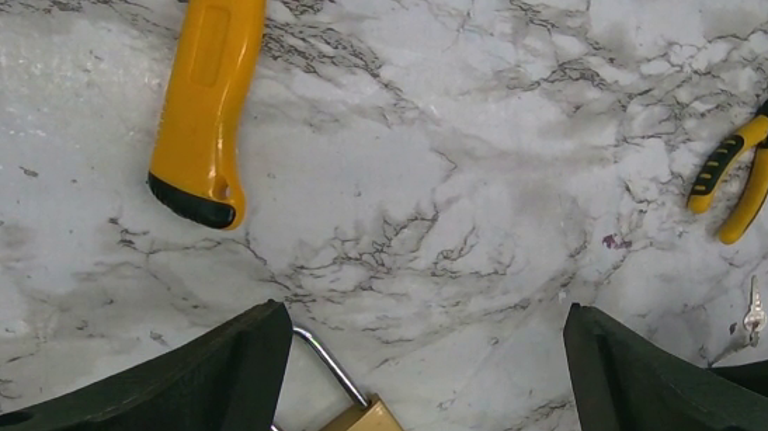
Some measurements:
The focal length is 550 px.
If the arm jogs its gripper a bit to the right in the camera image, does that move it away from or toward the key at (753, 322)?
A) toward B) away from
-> A
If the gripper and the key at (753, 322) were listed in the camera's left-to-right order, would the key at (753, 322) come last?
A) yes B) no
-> A
